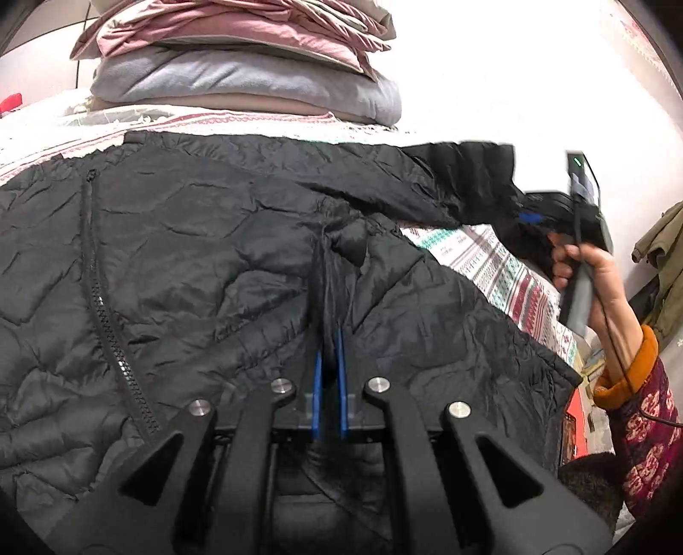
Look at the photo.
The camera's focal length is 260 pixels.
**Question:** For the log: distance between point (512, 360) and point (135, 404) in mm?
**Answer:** 275

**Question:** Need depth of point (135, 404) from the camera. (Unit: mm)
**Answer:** 86

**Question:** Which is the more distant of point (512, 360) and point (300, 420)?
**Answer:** point (512, 360)

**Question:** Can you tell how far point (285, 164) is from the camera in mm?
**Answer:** 297

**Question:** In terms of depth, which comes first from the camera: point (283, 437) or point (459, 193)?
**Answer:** point (283, 437)

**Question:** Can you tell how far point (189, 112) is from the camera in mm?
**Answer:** 380

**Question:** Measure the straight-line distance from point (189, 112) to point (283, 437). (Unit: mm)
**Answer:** 543

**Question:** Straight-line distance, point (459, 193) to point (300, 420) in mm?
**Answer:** 357

